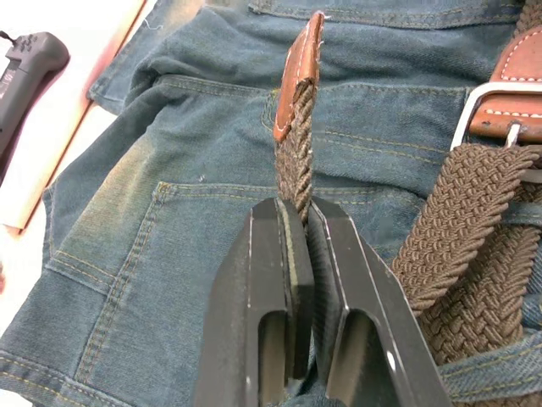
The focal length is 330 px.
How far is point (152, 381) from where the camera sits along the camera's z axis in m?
0.193

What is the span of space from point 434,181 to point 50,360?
0.830ft

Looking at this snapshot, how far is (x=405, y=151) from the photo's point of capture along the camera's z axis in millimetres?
180

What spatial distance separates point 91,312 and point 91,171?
172 mm

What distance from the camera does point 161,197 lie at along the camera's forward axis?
10.26 inches

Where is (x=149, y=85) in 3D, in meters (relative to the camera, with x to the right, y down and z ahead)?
(-0.118, -0.116, 0.329)

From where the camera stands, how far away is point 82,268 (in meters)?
0.242

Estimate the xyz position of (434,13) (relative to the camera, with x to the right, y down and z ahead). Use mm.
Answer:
(108, -123, 214)

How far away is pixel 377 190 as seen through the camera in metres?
0.178

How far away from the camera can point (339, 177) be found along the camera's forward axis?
0.639 ft

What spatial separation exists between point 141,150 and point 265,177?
5.10 inches

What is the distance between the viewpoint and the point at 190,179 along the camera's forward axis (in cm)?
26.1

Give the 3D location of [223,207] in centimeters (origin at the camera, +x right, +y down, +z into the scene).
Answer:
(-3.1, 0.3, 23.2)

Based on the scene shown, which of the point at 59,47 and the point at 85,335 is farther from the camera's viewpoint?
the point at 59,47

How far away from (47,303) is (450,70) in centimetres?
29.8

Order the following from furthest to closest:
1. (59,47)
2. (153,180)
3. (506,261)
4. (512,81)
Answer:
(59,47) → (153,180) → (512,81) → (506,261)

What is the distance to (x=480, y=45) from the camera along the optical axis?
0.186m

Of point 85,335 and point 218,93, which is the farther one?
point 218,93

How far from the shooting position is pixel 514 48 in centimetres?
15.6

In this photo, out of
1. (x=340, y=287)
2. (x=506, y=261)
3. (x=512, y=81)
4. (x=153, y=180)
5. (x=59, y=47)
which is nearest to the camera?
(x=340, y=287)

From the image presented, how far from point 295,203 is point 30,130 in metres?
0.458

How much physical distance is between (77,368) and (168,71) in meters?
0.254

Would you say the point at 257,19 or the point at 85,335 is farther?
the point at 257,19
